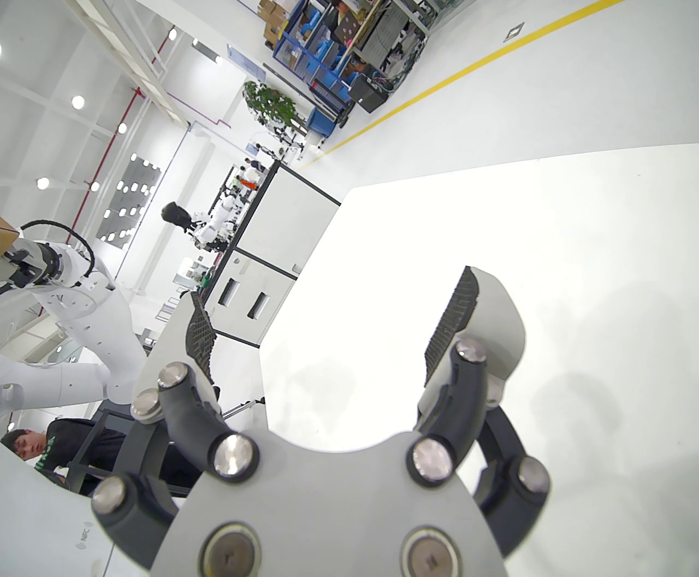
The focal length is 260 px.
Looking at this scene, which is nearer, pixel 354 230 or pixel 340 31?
pixel 354 230

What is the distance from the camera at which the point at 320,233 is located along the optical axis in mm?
1051

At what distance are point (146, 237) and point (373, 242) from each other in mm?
6071

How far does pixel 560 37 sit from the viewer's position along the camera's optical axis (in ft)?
3.878

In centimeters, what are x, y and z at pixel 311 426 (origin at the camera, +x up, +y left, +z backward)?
(-23.9, 4.4, -42.5)

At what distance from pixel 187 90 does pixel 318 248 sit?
20.126 feet

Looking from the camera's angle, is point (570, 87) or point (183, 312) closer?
point (183, 312)

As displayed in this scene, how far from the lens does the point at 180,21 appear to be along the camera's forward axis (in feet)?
11.807

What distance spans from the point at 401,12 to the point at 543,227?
4.063 m

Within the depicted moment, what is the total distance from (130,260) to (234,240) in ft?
18.449

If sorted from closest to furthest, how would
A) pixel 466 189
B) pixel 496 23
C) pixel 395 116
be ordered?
pixel 466 189, pixel 496 23, pixel 395 116

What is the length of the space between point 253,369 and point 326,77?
3803mm

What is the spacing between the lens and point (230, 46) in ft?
12.827

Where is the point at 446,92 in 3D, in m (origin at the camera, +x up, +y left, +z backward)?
(1.466, -0.852, -1.956)

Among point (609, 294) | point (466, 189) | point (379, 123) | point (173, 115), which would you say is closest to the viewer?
point (609, 294)

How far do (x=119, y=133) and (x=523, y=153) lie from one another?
6616 mm

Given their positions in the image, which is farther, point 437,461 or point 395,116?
point 395,116

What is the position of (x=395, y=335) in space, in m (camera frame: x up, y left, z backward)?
(-0.078, -0.079, -0.365)

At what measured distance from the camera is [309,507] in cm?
5.3

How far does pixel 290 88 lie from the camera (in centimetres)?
408.4

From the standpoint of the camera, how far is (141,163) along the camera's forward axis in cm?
501.0

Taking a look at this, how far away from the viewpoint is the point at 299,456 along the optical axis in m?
0.061

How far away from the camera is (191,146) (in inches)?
199.93
